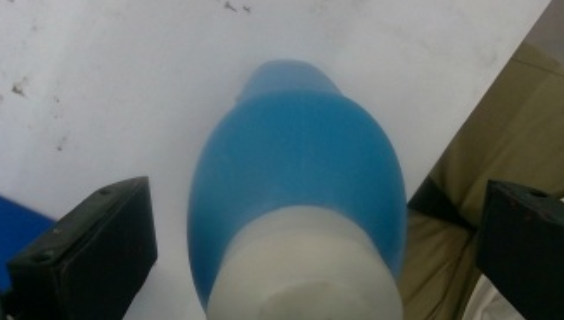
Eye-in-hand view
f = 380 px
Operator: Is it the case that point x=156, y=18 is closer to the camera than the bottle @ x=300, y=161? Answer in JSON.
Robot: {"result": false}
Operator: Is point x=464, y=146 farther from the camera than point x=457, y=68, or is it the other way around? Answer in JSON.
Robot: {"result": "point x=464, y=146"}
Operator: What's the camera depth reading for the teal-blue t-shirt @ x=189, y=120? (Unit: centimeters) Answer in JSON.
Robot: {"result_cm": null}
